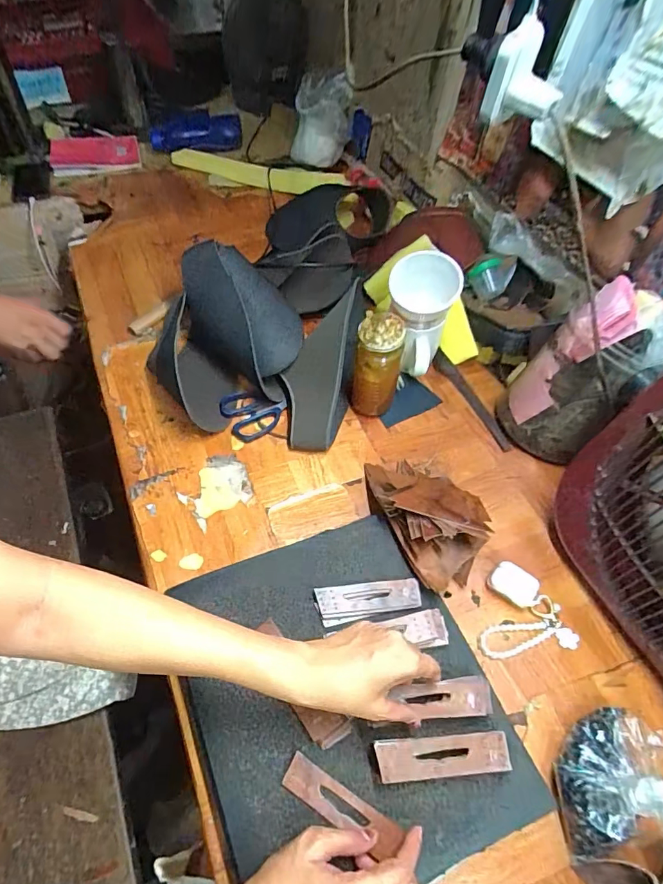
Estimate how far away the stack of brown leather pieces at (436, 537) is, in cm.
57.1
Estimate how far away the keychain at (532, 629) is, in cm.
52.1
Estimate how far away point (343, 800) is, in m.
0.415
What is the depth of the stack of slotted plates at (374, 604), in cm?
51.9
